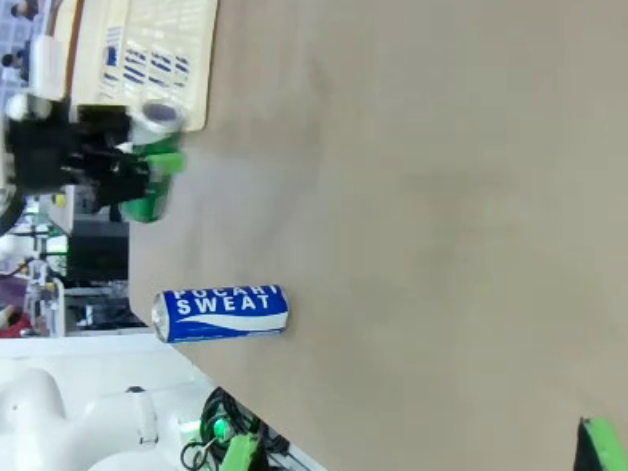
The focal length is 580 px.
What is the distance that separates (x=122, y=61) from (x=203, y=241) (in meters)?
0.26

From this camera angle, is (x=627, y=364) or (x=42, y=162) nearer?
(x=627, y=364)

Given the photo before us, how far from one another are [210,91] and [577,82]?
0.58 m

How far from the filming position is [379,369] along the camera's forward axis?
43.9cm

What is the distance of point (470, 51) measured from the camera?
36.4 cm

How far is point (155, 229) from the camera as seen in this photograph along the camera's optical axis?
100.8 centimetres

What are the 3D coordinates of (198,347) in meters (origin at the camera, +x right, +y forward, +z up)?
(-0.159, 0.779, -0.151)

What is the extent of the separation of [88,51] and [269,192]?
31.6 cm

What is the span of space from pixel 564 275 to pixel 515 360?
0.06 metres

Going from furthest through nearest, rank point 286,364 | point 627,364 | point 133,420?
point 133,420 → point 286,364 → point 627,364

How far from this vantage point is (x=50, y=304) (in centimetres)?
240.7

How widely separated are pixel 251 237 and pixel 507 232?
357 millimetres

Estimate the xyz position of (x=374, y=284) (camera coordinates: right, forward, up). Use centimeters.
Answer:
(4.7, 44.8, -3.8)

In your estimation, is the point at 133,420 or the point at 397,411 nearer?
the point at 397,411

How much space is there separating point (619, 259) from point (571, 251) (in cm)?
3.2

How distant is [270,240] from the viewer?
1.973 ft

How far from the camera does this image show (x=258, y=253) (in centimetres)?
62.4

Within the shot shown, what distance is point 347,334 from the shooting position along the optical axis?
477mm

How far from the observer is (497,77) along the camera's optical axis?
344 mm

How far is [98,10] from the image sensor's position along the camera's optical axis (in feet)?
2.23

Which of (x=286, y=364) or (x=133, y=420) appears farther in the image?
(x=133, y=420)

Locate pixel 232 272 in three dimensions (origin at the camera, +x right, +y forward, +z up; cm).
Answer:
(-9.7, 68.5, -4.3)

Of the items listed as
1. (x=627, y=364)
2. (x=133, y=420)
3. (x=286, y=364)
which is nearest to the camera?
(x=627, y=364)
